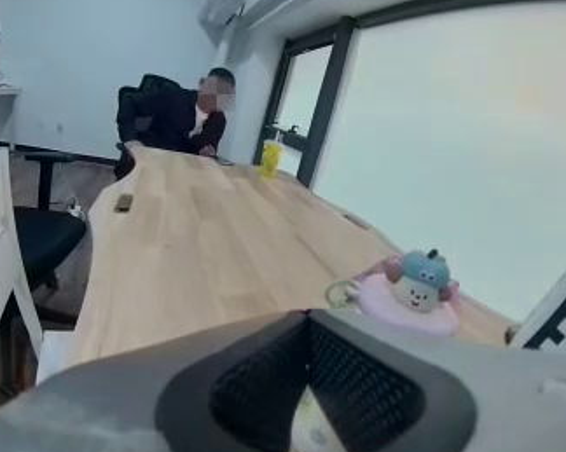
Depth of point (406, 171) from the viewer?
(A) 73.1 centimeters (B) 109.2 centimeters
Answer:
(B) 109.2 centimeters
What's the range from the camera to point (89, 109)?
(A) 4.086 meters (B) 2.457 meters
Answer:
(B) 2.457 meters
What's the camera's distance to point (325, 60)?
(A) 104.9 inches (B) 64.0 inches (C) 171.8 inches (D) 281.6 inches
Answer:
(B) 64.0 inches
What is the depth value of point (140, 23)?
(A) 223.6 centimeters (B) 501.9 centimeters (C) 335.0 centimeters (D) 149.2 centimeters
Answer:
(A) 223.6 centimeters
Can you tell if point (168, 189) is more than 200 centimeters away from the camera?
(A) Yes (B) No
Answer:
(B) No
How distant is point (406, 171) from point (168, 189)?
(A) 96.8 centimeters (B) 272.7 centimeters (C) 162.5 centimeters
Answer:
(A) 96.8 centimeters
